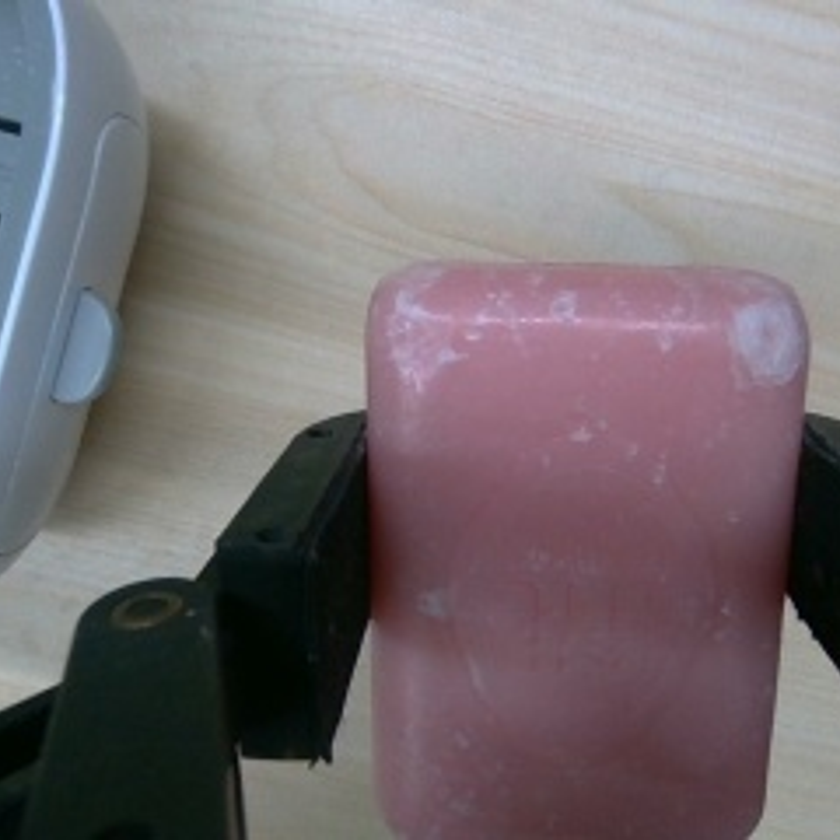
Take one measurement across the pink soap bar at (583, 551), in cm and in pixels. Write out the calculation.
Actual size ~ 4.6 cm
Edges: (372, 551), (785, 551)
Size in the image = 785 - 372 = 413 px
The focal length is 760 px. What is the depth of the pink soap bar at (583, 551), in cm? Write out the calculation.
Depth = focal length * actual size / size in the image = 760 * 4.6 / 413 = 8.5 cm
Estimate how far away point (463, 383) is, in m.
0.08
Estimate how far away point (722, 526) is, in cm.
8.2
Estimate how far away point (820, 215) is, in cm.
18.2
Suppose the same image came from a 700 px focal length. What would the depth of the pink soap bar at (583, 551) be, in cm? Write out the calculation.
Depth = focal length * actual size / size in the image = 700 * 4.6 / 413 = 7.8 cm
